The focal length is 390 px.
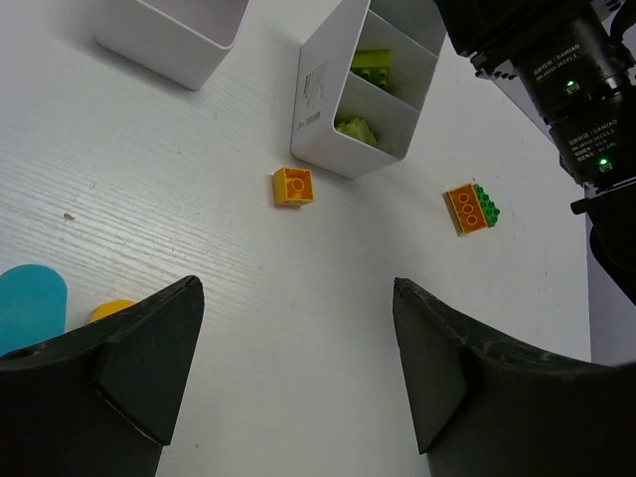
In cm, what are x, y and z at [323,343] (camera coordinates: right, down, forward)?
(1.3, 10.0, 38.4)

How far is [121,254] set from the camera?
0.969 feet

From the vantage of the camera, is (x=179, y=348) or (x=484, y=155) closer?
(x=179, y=348)

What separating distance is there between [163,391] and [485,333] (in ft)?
0.29

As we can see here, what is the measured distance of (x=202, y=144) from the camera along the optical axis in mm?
348

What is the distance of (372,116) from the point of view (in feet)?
1.31

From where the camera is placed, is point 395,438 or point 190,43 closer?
point 190,43

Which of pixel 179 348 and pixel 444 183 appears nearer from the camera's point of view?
pixel 179 348

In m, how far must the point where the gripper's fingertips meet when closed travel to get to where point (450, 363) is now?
0.07

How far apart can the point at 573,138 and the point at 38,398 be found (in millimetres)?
326

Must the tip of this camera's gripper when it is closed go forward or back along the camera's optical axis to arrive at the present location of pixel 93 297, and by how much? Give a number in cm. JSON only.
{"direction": "forward", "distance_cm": 13.1}

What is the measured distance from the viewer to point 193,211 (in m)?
0.33

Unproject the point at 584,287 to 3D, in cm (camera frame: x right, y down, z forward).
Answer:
(53.4, 8.9, 75.2)

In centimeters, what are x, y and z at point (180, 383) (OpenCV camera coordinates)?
(-4.2, 4.6, 12.5)

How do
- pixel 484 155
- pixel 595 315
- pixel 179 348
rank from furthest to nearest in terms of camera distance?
pixel 595 315
pixel 484 155
pixel 179 348

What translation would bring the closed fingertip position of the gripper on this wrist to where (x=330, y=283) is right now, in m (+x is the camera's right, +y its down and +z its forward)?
(0.026, 0.026, 0.252)

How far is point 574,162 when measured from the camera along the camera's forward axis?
0.907 feet

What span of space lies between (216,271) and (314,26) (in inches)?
12.35

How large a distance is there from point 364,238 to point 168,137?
22.8 cm

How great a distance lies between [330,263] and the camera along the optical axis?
0.41 metres

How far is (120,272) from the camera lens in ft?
0.96

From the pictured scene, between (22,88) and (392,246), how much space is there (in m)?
0.37

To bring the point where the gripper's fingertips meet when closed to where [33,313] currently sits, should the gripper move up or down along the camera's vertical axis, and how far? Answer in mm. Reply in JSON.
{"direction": "down", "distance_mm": 26}

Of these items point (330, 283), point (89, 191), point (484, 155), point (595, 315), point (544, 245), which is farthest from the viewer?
point (595, 315)

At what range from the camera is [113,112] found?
0.31 m

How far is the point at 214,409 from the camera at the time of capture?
0.31m

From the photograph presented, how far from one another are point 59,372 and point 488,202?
61.0 cm
